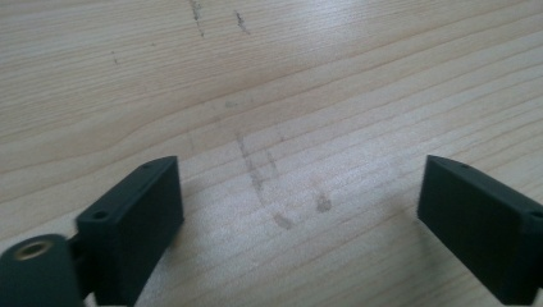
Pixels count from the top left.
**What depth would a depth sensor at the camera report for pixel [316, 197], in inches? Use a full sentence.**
The depth of pixel [316, 197] is 4.2 inches.

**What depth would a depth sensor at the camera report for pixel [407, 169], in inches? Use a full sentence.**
The depth of pixel [407, 169] is 4.4 inches.

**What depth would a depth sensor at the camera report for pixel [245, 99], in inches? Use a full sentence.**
The depth of pixel [245, 99] is 4.9 inches.

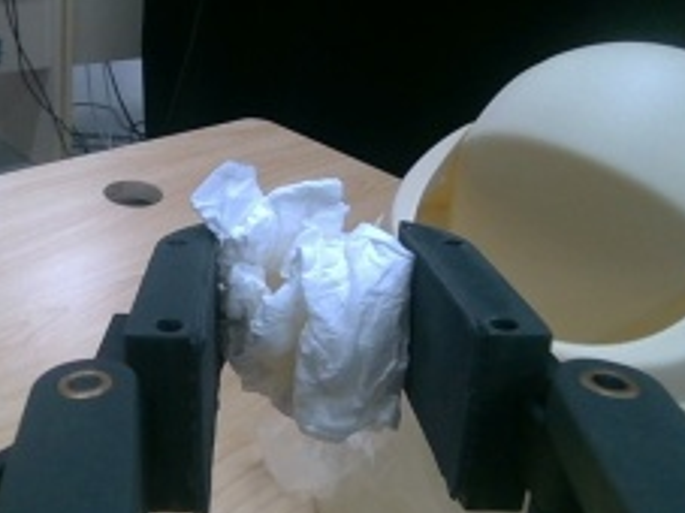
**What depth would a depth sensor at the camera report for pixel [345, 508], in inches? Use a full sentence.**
The depth of pixel [345, 508] is 10.7 inches.

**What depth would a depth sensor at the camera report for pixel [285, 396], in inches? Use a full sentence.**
The depth of pixel [285, 396] is 4.0 inches.

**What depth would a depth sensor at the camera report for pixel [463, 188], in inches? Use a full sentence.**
The depth of pixel [463, 188] is 10.0 inches.

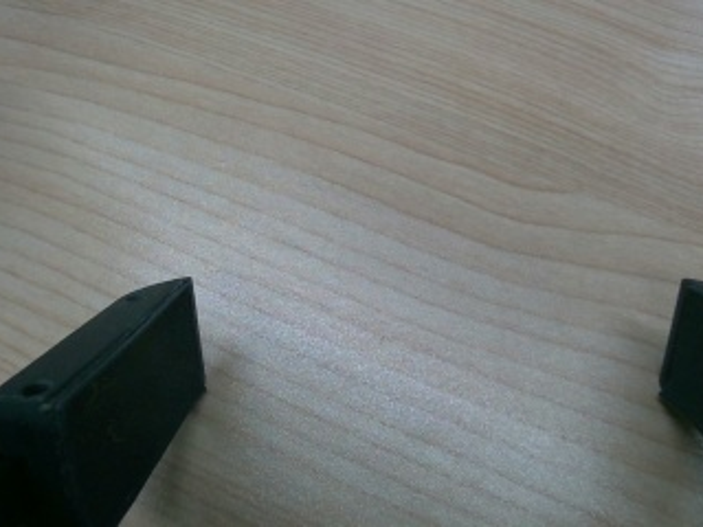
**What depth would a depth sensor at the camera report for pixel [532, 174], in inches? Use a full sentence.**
The depth of pixel [532, 174] is 5.5 inches.

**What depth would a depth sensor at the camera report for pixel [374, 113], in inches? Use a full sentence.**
The depth of pixel [374, 113] is 6.1 inches.

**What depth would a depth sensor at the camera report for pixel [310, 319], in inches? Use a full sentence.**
The depth of pixel [310, 319] is 5.1 inches.

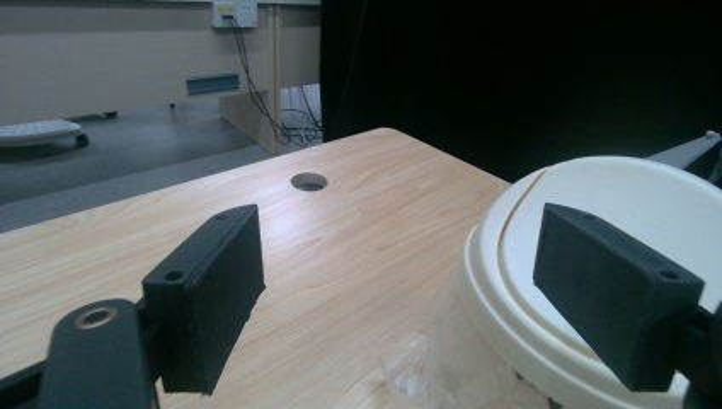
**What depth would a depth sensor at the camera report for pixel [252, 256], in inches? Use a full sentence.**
The depth of pixel [252, 256] is 3.6 inches.

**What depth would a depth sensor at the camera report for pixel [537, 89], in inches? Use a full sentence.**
The depth of pixel [537, 89] is 40.8 inches.

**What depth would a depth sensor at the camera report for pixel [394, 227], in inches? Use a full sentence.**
The depth of pixel [394, 227] is 17.5 inches.

